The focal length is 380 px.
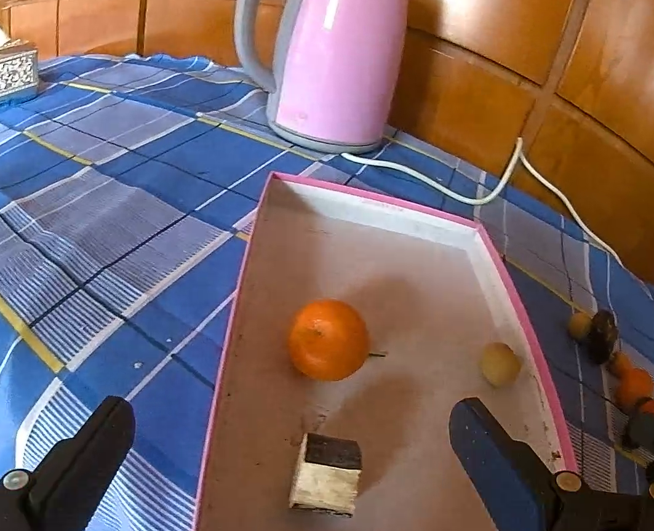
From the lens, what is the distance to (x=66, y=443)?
0.216 feet

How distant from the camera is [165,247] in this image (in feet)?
0.792

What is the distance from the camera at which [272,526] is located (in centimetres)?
13.0

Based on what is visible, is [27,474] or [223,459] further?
[223,459]

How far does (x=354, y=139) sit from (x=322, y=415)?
0.319 metres

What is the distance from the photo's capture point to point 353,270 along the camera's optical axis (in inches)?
10.48

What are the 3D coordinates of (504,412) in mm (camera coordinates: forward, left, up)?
(204, -112, -89)

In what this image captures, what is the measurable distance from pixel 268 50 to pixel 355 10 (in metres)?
0.299

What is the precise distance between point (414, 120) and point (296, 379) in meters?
0.476

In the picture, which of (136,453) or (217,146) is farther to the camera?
(217,146)

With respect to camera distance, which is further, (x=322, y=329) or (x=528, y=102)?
(x=528, y=102)

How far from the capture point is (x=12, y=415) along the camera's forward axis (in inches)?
5.27

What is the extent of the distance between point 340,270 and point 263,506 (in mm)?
165

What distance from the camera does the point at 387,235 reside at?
311 mm

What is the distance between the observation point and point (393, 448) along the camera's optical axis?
17.1 cm

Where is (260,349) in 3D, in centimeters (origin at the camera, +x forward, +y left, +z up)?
(19.8, 3.5, -4.5)

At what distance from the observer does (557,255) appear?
40.3 centimetres

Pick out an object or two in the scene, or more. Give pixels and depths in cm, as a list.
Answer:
- pink tray [417, 289]: 26.9 cm
- orange [328, 340]: 17.4 cm
